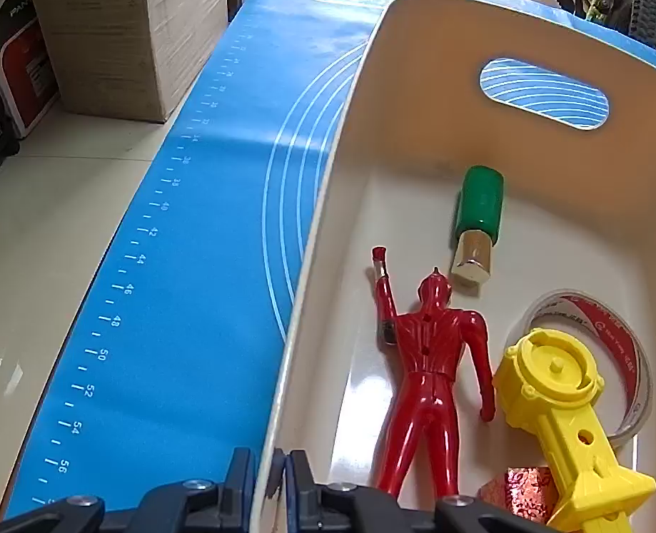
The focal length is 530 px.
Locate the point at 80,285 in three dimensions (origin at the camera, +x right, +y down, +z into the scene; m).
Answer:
(-0.400, 0.024, 0.799)

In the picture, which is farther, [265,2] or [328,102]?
[265,2]

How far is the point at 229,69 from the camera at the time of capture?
1.310 feet

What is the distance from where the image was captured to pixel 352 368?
257 mm

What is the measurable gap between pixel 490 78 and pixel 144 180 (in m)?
0.30

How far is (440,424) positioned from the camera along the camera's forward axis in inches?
8.76

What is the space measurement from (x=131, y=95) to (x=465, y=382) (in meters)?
0.97

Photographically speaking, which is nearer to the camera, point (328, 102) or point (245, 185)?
point (245, 185)

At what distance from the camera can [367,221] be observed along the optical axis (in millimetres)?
309

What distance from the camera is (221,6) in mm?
1158

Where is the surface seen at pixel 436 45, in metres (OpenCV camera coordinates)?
(0.063, -0.127, 0.282)

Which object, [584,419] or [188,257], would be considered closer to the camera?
[584,419]

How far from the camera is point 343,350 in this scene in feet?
0.85

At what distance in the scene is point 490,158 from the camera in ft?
1.08

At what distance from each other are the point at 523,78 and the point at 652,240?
0.21 m

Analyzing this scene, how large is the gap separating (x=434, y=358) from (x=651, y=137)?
204mm

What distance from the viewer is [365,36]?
447 mm

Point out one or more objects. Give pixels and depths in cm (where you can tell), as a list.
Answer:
- yellow toy [557, 410]: 20.0 cm
- green-capped stopper [480, 200]: 30.7 cm
- cream bin [307, 267]
- tape roll [621, 339]: 26.9 cm
